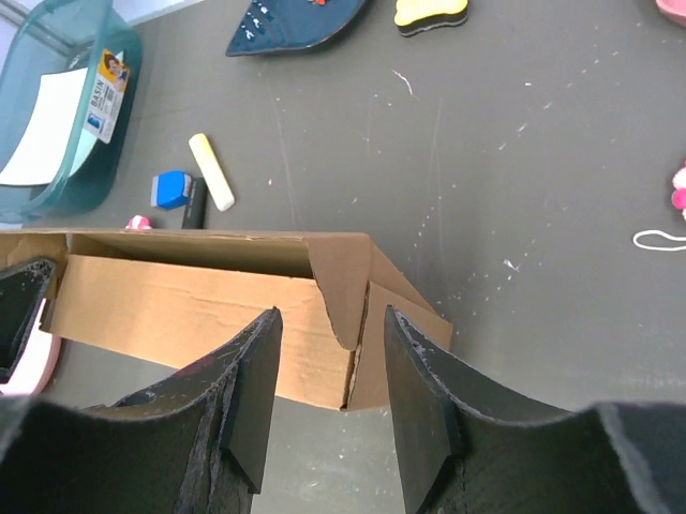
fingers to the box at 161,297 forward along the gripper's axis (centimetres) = 6.8
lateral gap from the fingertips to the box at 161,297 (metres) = left: 0.107
